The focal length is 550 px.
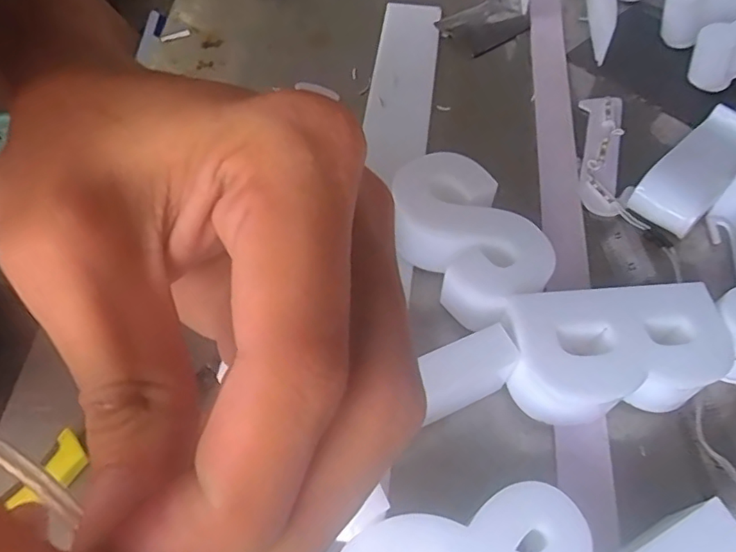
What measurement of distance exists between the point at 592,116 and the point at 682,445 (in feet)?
0.873

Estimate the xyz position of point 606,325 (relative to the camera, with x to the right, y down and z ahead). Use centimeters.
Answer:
(12.4, 2.6, 28.0)

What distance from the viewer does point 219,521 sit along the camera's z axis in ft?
0.255

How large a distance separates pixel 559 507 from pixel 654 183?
0.222 meters

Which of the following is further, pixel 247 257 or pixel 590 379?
pixel 590 379

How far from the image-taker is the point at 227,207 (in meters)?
0.096

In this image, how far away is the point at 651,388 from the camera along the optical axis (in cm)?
27.6

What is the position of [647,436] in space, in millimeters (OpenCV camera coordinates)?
(152, 87, 293)

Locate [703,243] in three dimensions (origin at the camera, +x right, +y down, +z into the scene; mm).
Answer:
(231, -23, 367)

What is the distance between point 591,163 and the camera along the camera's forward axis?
39.9cm

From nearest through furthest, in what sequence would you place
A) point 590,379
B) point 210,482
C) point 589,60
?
point 210,482
point 590,379
point 589,60

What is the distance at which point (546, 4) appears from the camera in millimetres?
535

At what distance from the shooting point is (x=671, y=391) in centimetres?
27.2

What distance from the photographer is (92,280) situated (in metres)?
0.099

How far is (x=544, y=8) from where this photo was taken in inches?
20.79

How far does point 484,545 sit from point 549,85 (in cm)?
36.7

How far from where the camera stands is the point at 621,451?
0.949 feet

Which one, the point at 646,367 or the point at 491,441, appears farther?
the point at 491,441

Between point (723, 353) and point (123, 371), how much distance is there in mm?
279

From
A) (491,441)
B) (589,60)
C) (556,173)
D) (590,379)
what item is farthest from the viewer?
(589,60)

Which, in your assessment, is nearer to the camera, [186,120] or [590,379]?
[186,120]

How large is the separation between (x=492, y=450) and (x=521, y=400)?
0.031 metres

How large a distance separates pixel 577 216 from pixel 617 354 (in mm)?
136
